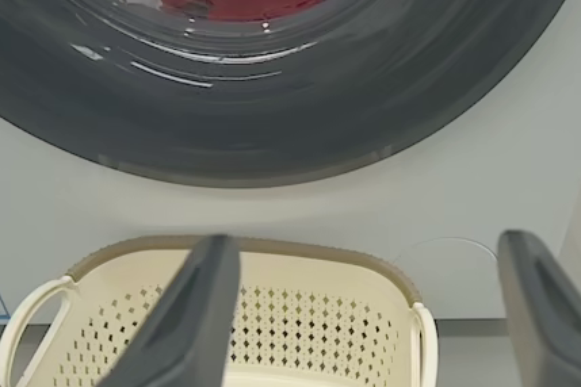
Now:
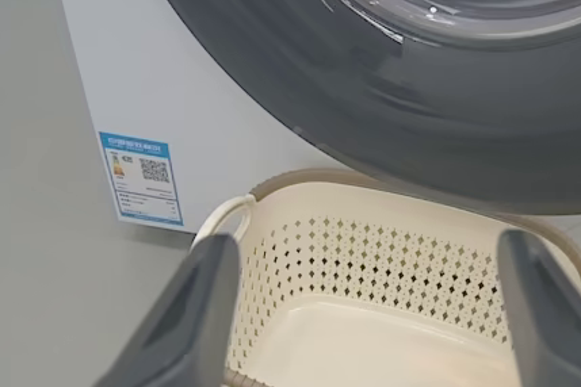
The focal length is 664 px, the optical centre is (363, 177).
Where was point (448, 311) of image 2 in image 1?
[294, 358]
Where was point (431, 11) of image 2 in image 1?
[211, 71]
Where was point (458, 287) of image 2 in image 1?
[303, 332]
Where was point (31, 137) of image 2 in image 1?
out of view
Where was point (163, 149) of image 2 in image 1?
out of view
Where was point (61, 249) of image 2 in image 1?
out of view
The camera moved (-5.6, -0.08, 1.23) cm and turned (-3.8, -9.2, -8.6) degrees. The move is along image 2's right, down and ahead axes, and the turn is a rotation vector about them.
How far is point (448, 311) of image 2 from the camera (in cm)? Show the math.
Same point in image 1: (294, 358)
Lens distortion: small
With the camera's turn undone = (294, 358) rotated by (3.8, 9.2, 8.6) degrees = (378, 306)
Shift in x = 378 − 448 = -70 px
Pixels from centre = 378 − 363 = 15 px
Depth = (focal length × move right − pixels from centre × move ahead) / shift = (664 × (-5.6) − 15 × 1.23) / (-70) = (-3718.4 − 18.45) / (-70) = -3736.85 / (-70) = 53.4 cm
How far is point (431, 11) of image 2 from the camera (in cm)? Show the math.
Same point in image 1: (211, 71)
Lens distortion: small
With the camera's turn undone = (211, 71) rotated by (3.8, 9.2, 8.6) degrees = (339, 15)
Shift in x = 339 − 431 = -92 px
Pixels from centre = 339 − 363 = -24 px
Depth = (focal length × move right − pixels from centre × move ahead) / shift = (664 × (-5.6) − (-24) × 1.23) / (-92) = (-3718.4 − (-29.52)) / (-92) = -3688.88 / (-92) = 40.1 cm
